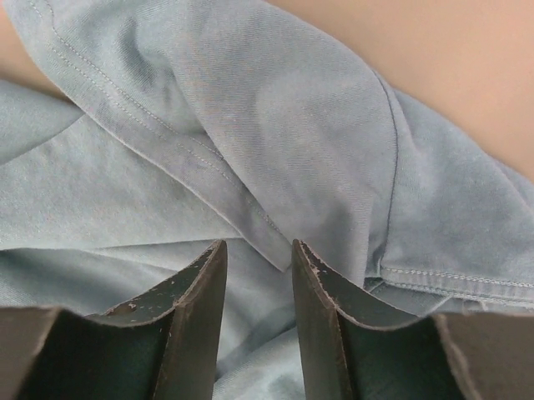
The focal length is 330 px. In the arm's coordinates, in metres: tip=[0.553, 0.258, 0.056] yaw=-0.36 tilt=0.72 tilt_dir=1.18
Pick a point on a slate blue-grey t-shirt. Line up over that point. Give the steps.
Slate blue-grey t-shirt: pixel (221, 120)
Where the gripper would land: (258, 232)
Offset right in the picture ≈ -0.018 m
Offset up in the picture ≈ 0.058 m
Picture right, in the arm's axes = (cos(yaw), sin(yaw)) = (cos(-0.36), sin(-0.36)) = (0.936, -0.352)
Picture up, in the arm's axes = (-sin(yaw), cos(yaw)) = (0.352, 0.936)
Move = offset right × picture right + offset up × picture up = -0.018 × (0.936, -0.352) + 0.058 × (0.352, 0.936) = (0.004, 0.061) m
Target = tip + move = (0.553, 0.258) + (0.004, 0.061) = (0.557, 0.319) m
Length of the move = √(0.004² + 0.061²) = 0.061 m
Lined up before moving (within 0.02 m)? 0.061 ≥ 0.02, so no
